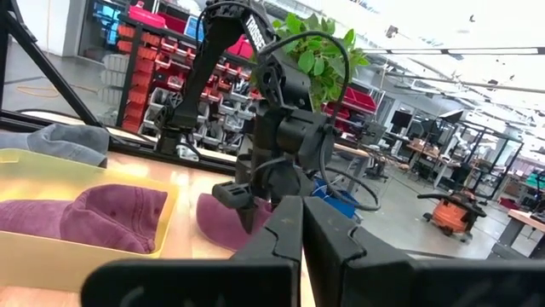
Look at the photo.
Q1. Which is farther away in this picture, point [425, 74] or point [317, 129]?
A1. Point [425, 74].

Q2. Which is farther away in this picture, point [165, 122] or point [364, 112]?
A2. Point [364, 112].

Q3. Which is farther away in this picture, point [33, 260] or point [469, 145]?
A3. Point [469, 145].

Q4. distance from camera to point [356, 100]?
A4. 13.8ft.

